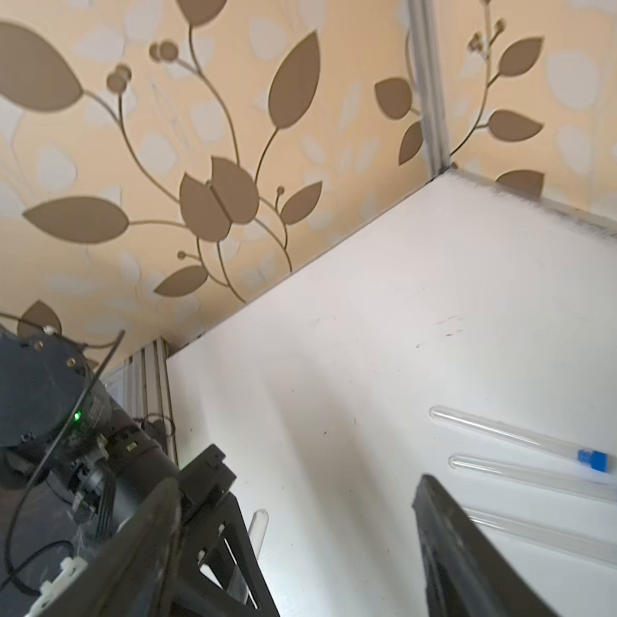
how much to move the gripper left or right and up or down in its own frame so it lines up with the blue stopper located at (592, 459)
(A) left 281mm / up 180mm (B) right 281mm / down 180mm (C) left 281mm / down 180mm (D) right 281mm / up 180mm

B

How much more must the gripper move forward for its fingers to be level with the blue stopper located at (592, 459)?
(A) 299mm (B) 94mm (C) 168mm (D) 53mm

C

